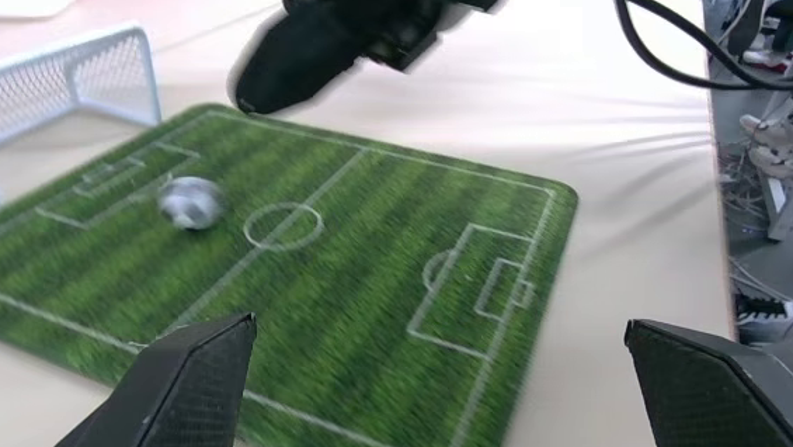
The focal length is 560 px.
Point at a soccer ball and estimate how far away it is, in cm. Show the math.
Pixel: (192, 204)
Endpoints: (159, 203), (222, 203)
Apparent span = 222 − 159 = 63 px
Real span ≈ 2.5 cm
Distance from the camera = focal length × real span / apparent span = 560 × 2.5 / 63 = 22.2 cm
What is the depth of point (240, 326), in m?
0.094
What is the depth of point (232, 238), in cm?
23.4
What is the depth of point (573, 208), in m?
0.269
